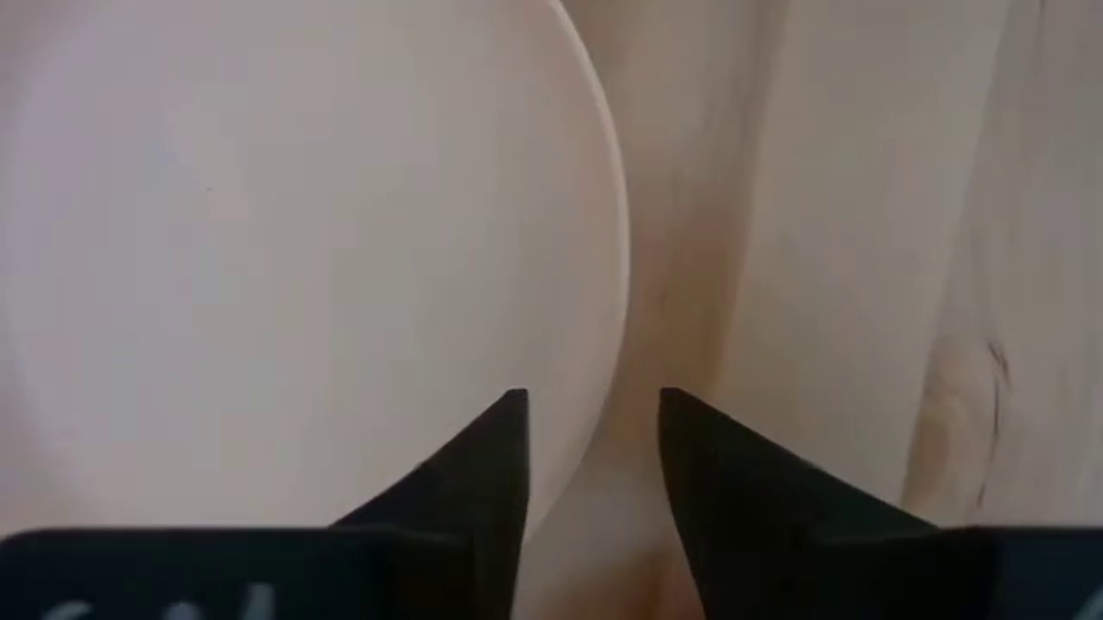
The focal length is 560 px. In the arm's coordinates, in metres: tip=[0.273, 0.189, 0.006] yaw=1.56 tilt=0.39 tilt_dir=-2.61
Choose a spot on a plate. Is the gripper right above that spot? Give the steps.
Plate: at (295, 259)
Going straight down, the gripper lands at: (602, 407)
Error right in the picture ≈ -0.067 m
Error up in the picture ≈ 0.029 m
Picture right, in the arm's axes = (cos(yaw), sin(yaw)) = (cos(1.56), sin(1.56)) = (0.011, 1.000)
Picture up, in the arm's axes = (-sin(yaw), cos(yaw)) = (-1.000, 0.011)
Move = error right × picture right + error up × picture up = -0.067 × (0.011, 1.000) + 0.029 × (-1.000, 0.011) = (-0.030, -0.067) m
Target = tip + move = (0.273, 0.189) + (-0.030, -0.067) = (0.243, 0.122) m
Distance to move = √((-0.030)² + (-0.067)²) = 0.073 m
Lined up (within 0.02 m)? 0.073 ≥ 0.02, so no
